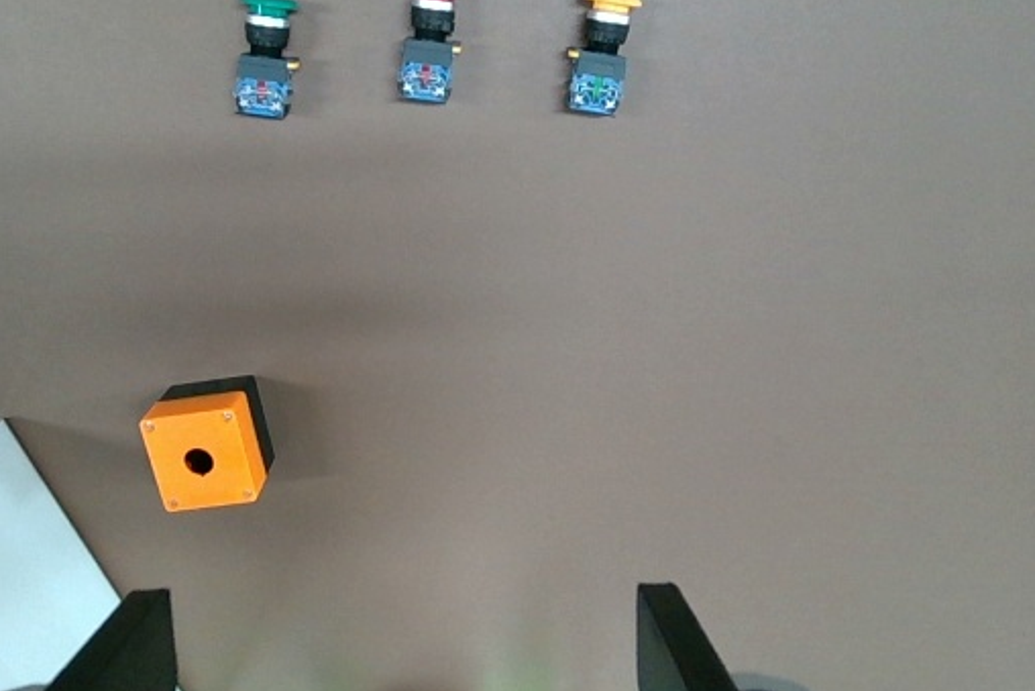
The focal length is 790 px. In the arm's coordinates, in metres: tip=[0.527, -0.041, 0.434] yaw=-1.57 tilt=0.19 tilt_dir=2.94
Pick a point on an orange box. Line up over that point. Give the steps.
Orange box: at (204, 433)
Going straight down, the gripper lands at: (459, 215)
Error right in the image ≈ -0.183 m
Error up in the image ≈ -0.147 m
Image right, in the arm's axes = (cos(yaw), sin(yaw)) = (cos(-1.57), sin(-1.57)) = (0.001, -1.000)
Image up, in the arm's axes = (-sin(yaw), cos(yaw)) = (1.000, 0.001)
Move = error right * image right + error up * image up = -0.183 * (0.001, -1.000) + (-0.147) * (1.000, 0.001) = (-0.147, 0.183) m
Goal = tip + move = (0.527, -0.041) + (-0.147, 0.183) = (0.380, 0.142) m
Distance to move = sqrt((-0.147)^2 + 0.183^2) = 0.235 m
Lined up before the move (within 0.02 m)? 0.235 >= 0.02, so no
